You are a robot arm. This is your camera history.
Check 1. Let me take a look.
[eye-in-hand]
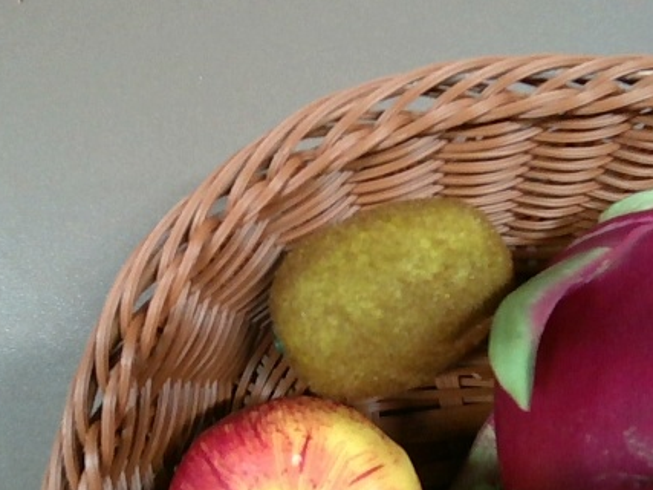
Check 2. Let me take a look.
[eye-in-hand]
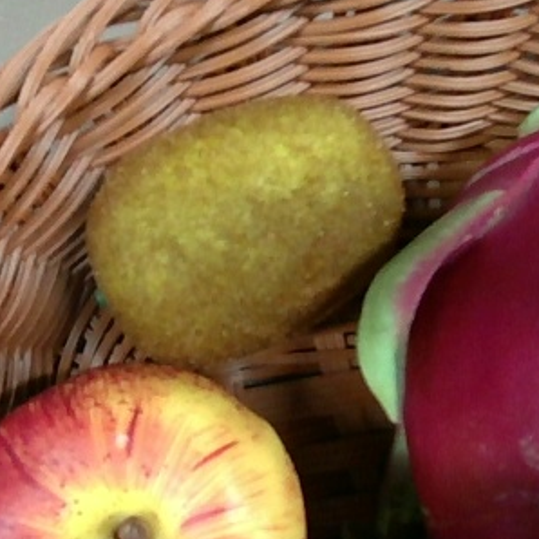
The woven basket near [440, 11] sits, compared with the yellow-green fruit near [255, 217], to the right in the photo.
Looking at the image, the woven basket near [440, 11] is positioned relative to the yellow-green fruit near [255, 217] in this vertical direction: up.
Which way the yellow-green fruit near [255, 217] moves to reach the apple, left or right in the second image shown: left.
